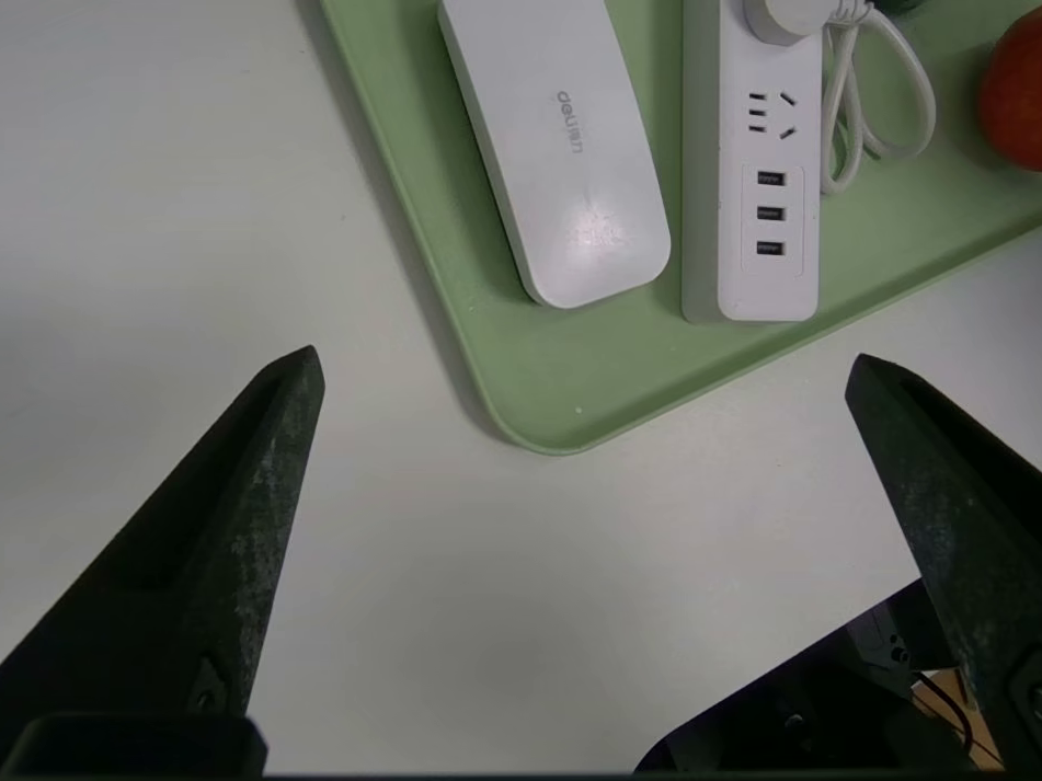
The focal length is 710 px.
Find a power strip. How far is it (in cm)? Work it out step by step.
Position in the image: (752, 80)
Edges: (684, 160), (821, 161)
Size in pixels = √((821 - 684)² + (161 - 160)²) = 137 px
Physical size ≈ 5.6 cm
Depth = focal length · physical size / size in pixels = 710 · 5.6 / 137 = 29.0 cm
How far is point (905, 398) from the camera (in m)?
0.106
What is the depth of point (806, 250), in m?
0.290
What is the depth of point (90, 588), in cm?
7.3
